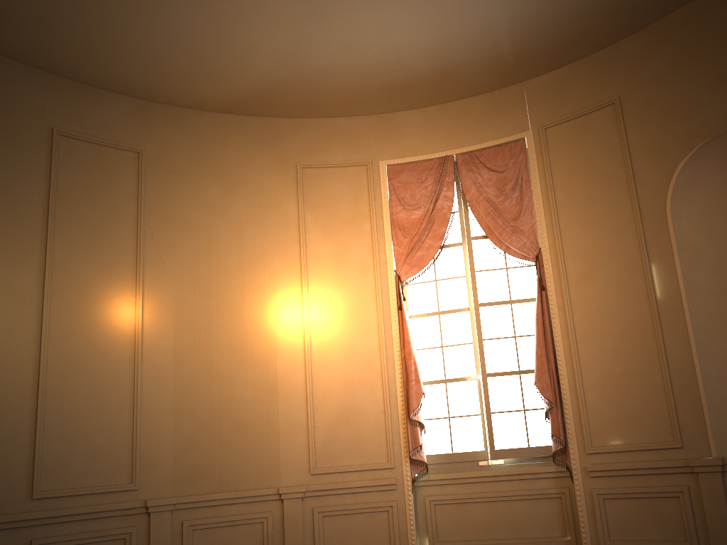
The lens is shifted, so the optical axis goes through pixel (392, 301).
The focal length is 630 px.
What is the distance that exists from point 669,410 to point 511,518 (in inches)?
61.7

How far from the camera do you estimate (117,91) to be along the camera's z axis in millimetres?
5374

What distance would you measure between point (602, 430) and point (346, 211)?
291 cm

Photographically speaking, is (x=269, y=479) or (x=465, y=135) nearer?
(x=269, y=479)

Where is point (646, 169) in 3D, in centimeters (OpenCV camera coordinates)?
(199, -104, 493)

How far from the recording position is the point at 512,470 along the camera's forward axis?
17.2 ft

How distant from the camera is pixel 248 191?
5713mm

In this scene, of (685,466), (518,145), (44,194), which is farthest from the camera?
(518,145)

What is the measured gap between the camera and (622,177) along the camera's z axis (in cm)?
505

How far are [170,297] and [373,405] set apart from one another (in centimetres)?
192

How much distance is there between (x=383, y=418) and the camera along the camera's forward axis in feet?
17.6

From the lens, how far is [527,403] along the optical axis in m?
5.32

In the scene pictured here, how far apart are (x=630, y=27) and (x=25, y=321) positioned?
16.9ft

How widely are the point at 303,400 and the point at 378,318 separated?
0.96 meters

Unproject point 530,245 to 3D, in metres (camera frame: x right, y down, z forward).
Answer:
(1.19, -0.48, 5.41)

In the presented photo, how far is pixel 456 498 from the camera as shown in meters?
5.34

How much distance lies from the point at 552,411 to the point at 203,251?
321cm

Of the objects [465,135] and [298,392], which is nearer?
[298,392]

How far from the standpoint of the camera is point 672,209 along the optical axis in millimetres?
4779

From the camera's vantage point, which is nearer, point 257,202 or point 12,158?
point 12,158

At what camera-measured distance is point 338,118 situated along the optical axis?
604cm

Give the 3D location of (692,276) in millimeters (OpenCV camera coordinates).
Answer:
(2247, -189, 4716)

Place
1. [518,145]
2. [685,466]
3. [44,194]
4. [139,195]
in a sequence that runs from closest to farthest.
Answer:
[685,466]
[44,194]
[139,195]
[518,145]
